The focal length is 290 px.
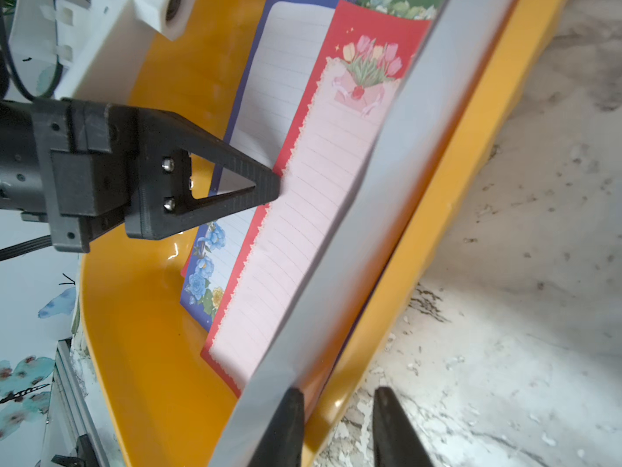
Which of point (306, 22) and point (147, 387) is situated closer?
point (306, 22)

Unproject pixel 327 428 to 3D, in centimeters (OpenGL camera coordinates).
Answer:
(0.6, -5.9, -9.4)

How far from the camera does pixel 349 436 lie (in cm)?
16.7

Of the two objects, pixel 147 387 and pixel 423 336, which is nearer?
pixel 423 336

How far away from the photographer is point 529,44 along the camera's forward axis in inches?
2.45

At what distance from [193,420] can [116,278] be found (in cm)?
13.5

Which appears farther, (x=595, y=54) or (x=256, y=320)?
(x=256, y=320)

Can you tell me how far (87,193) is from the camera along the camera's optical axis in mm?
128

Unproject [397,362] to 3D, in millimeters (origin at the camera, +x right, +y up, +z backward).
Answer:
(46, -63, -151)

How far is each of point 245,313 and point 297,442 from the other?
139mm

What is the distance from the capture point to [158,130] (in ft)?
0.480

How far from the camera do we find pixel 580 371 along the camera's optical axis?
0.340 feet

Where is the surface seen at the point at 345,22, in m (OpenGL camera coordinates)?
(0.019, 0.106, -0.161)

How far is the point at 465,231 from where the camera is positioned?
0.134m

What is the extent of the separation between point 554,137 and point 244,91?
18.5cm

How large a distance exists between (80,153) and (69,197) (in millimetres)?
18

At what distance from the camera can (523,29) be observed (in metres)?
0.063

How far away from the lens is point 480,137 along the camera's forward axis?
68 millimetres

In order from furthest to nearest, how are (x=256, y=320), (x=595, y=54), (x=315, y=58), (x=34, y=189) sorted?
(x=256, y=320) > (x=315, y=58) > (x=34, y=189) > (x=595, y=54)

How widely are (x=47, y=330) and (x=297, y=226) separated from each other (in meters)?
0.635

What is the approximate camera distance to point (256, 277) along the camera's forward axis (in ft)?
0.668

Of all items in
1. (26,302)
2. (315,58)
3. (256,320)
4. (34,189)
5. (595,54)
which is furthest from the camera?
(26,302)

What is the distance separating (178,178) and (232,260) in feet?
0.254
